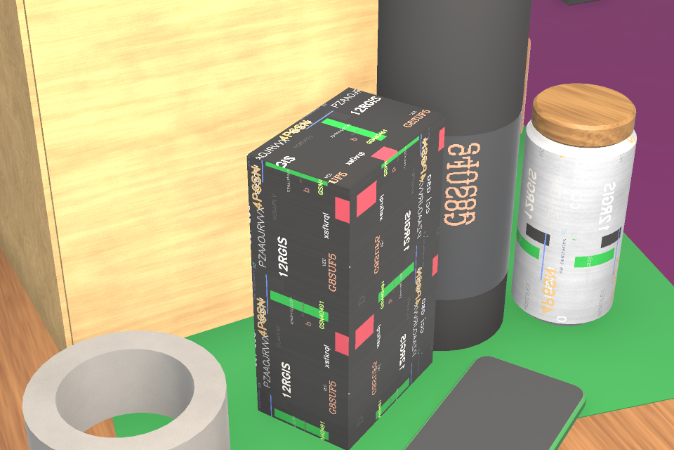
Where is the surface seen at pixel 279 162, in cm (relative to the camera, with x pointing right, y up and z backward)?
(-3.0, 3.3, -62.9)

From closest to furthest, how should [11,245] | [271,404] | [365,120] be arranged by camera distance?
[365,120] → [271,404] → [11,245]

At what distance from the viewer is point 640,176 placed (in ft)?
8.46

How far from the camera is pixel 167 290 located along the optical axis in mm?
766

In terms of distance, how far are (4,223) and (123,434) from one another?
0.21m

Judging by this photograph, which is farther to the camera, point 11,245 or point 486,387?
point 11,245

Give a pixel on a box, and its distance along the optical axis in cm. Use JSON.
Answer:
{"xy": [345, 261], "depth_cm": 63.1}

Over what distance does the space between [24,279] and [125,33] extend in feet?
0.76

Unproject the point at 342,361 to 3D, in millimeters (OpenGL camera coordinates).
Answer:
(3, -75, -667)

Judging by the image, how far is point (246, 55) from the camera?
2.340 feet

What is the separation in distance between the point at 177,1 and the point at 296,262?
0.528ft

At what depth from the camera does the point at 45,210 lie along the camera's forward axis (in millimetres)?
703

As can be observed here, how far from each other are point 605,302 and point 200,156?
28.2 cm

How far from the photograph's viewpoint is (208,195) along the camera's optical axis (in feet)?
2.45

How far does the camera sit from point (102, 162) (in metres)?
0.70

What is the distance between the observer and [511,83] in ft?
2.28

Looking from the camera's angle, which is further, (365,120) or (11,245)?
(11,245)

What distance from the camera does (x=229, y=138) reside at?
735 millimetres
